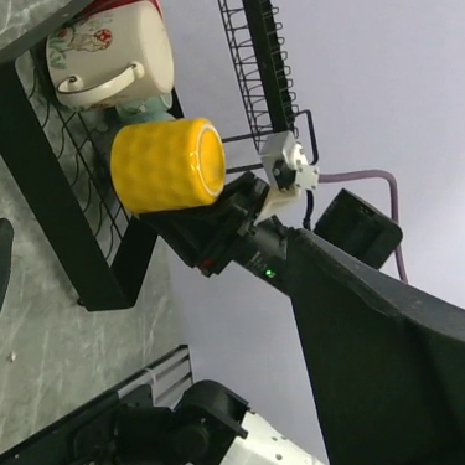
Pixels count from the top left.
Q1. Where does the dish rack located at column 78, row 231 sit laterally compared with the fingertips, in inches? Round it. Use a full sentence.
A1. Laterally, the dish rack located at column 78, row 231 lies away from the gripper tips by 3 inches to the left.

Q2. How much farther forward along the gripper's pointing direction is the yellow cup located at column 166, row 164 than the fingertips, in inches? Round it. Use a full sentence.
A2. The approach-axis offset between the TCP and the yellow cup located at column 166, row 164 is 8 inches.

Q3. How far away from the viewer does the dish rack located at column 78, row 231 sit, in inches? Round it. Use a full sentence.
A3. Along the camera's viewing axis, the dish rack located at column 78, row 231 is 18 inches out.

